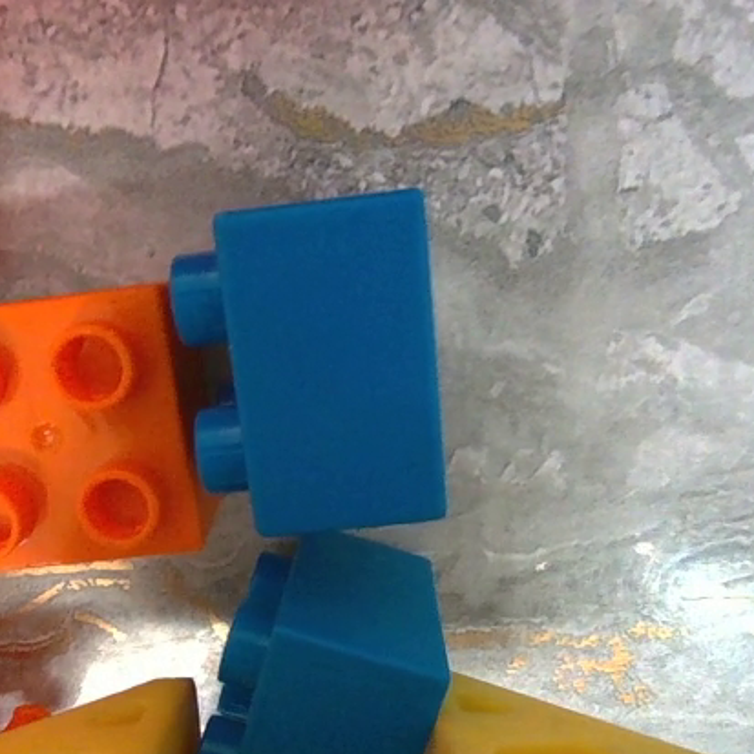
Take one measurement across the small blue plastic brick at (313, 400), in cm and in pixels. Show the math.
True size ≈ 3.1 cm
Edge pixels: (292, 205), (328, 528)
Size in pixels = √((328 - 292)² + (528 - 205)²) = 325 px
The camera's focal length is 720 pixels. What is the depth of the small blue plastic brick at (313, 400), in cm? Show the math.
Distance = focal length × true size / size in pixels = 720 × 3.1 / 325 = 6.9 cm
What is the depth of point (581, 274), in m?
0.09
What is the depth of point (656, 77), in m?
0.09
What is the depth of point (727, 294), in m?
0.09
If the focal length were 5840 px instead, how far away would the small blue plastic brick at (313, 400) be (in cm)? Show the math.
Distance = focal length × true size / size in pixels = 5840 × 3.1 / 325 = 55.7 cm
